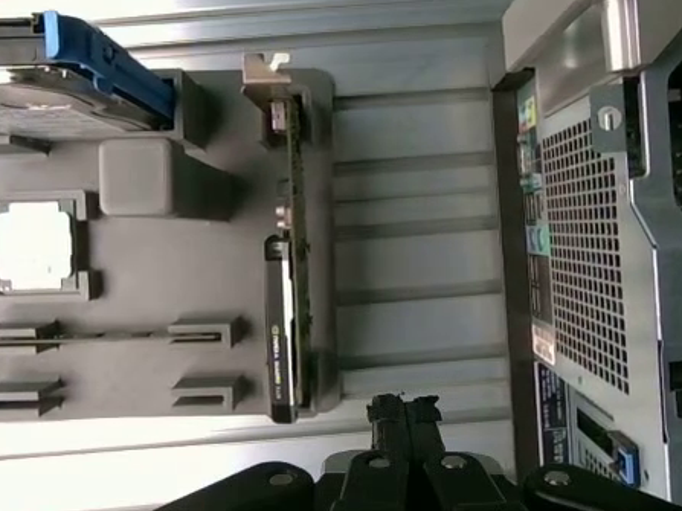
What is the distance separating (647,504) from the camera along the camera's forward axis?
3.66 inches

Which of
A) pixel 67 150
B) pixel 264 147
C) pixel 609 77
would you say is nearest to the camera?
pixel 609 77

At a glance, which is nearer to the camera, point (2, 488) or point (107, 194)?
point (107, 194)

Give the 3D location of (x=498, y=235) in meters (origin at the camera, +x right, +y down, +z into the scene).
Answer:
(0.093, -0.012, 0.353)

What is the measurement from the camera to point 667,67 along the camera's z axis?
20.8 cm

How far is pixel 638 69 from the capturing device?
8.02 inches

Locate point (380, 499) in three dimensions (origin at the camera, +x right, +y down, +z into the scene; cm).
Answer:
(0.6, 3.8, 9.4)

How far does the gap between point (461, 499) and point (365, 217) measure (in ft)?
0.91

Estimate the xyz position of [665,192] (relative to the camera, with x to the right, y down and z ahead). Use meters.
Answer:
(0.117, -0.023, 0.210)

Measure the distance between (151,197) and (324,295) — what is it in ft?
0.52

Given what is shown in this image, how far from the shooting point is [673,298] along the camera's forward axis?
0.20 m

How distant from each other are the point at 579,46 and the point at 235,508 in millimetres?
219

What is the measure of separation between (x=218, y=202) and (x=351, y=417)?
0.15m

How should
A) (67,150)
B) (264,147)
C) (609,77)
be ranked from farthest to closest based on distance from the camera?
(67,150) → (264,147) → (609,77)

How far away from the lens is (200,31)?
1.203 feet

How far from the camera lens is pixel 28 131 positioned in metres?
0.32

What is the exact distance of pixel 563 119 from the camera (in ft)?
0.89

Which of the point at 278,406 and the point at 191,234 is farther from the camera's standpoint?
the point at 191,234

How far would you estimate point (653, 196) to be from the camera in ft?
0.69

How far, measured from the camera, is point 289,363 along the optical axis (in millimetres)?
292

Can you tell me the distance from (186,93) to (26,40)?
118 millimetres

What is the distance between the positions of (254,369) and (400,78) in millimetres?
198

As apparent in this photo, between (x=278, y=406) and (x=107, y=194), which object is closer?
(x=107, y=194)
